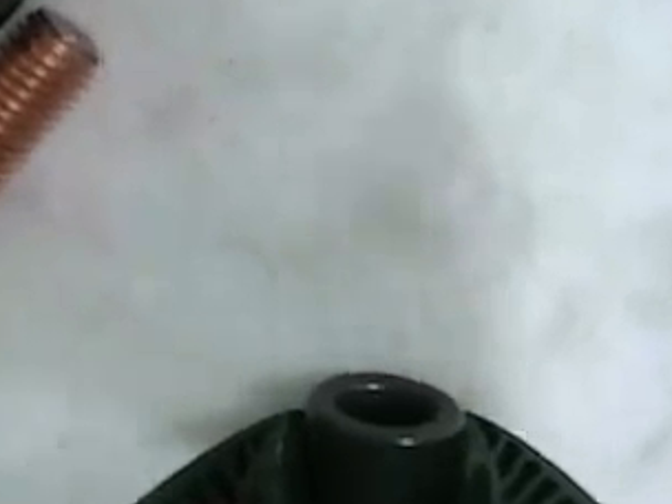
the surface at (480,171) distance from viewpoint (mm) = 124
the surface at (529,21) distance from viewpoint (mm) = 118
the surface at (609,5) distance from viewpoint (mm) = 116
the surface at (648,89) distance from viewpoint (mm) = 118
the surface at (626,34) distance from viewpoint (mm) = 117
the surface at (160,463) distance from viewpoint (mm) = 139
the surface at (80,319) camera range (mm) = 135
